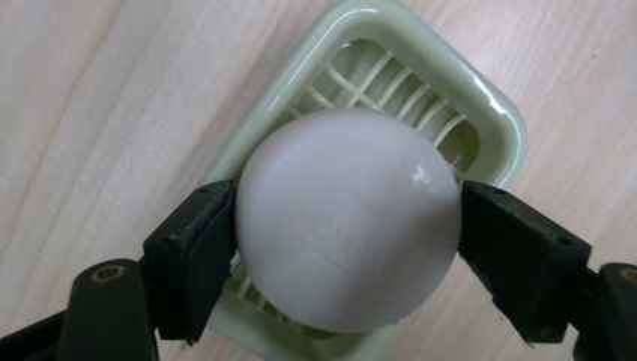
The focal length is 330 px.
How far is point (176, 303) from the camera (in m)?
0.07
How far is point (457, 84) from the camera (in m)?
0.11
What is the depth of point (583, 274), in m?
0.07
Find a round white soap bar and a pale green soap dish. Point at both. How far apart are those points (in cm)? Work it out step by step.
Round white soap bar: at (347, 199), depth ≈ 7.6 cm
Pale green soap dish: at (373, 62), depth ≈ 11.9 cm
Difference in the image plane ≈ 4.9 cm
Depth difference = 11.9 − 7.6 = 4.3 cm
Straight-line distance = √(difference in the image plane² + depth difference²) = √(4.9² + 4.3²) = 6.5 cm
